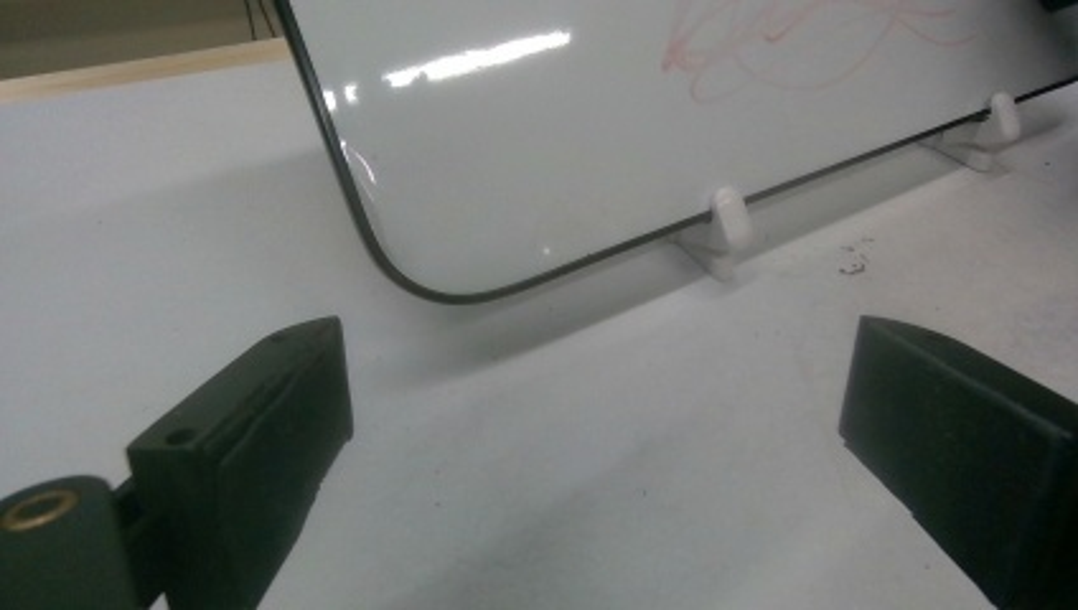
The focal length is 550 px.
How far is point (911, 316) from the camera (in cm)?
20.5
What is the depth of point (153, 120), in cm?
28.8
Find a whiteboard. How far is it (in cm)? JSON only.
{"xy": [540, 125], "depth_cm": 17.5}
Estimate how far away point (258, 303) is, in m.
0.205
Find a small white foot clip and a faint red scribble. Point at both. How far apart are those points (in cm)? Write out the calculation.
Small white foot clip: pixel (713, 242), depth ≈ 20.6 cm
Faint red scribble: pixel (728, 31), depth ≈ 20.1 cm
Difference across the image ≈ 7.7 cm
Depth difference = 20.6 - 20.1 = 0.5 cm
Straight-line distance = √(difference across the image² + depth difference²) = √(7.7² + 0.5²) = 7.7 cm
